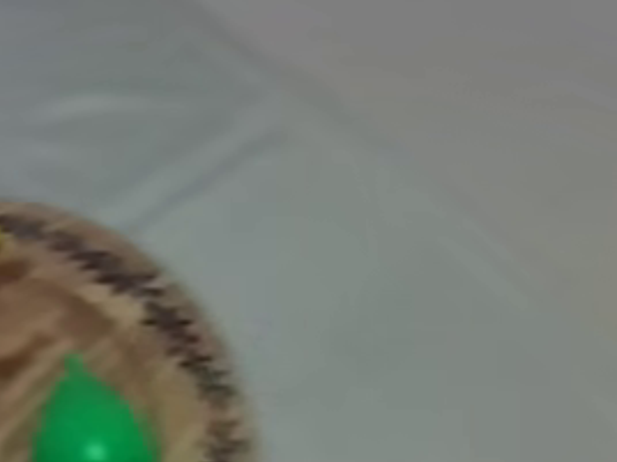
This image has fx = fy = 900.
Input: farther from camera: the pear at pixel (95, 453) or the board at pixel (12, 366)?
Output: The board
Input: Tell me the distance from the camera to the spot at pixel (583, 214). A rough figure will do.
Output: Roughly 58 centimeters
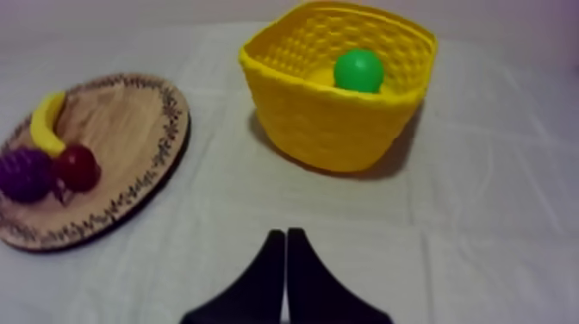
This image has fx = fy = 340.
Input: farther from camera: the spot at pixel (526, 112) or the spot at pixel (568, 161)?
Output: The spot at pixel (526, 112)
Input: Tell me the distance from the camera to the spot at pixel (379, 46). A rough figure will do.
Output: Roughly 42 centimeters
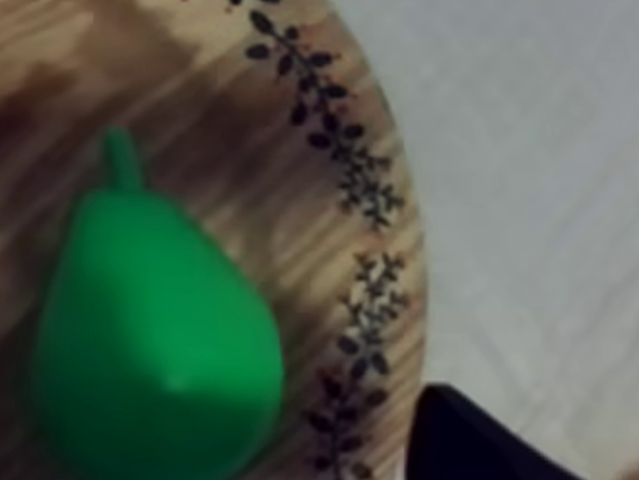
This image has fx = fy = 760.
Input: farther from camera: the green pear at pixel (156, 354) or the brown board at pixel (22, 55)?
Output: The brown board
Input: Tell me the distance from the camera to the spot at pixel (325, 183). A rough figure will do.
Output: Roughly 23 centimeters
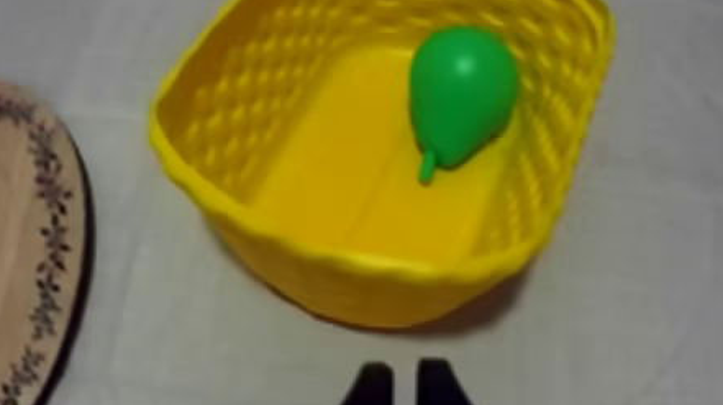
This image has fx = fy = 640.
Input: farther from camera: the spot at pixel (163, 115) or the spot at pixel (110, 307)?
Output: The spot at pixel (110, 307)
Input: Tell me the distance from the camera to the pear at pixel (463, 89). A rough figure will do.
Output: Roughly 33 centimeters
